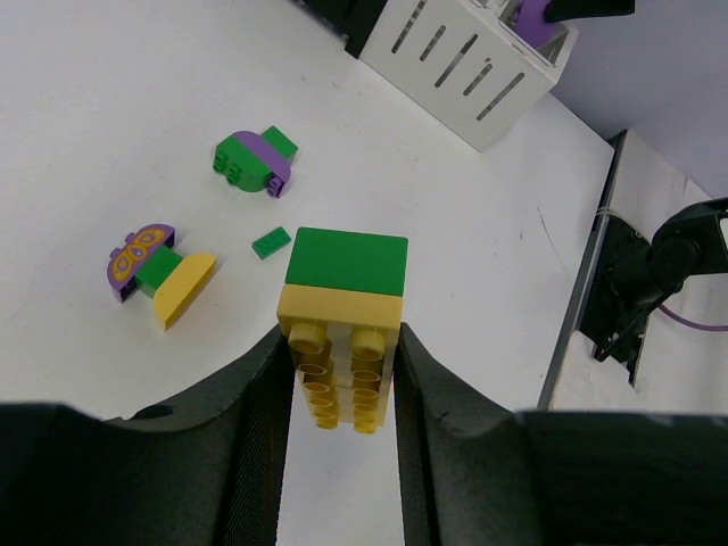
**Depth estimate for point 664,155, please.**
69.9 cm

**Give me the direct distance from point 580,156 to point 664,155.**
17.7 cm

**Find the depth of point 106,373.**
32.1 cm

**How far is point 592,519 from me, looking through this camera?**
2.9 cm

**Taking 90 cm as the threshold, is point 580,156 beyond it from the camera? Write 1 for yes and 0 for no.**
0

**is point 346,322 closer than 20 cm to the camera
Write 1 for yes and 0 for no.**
1

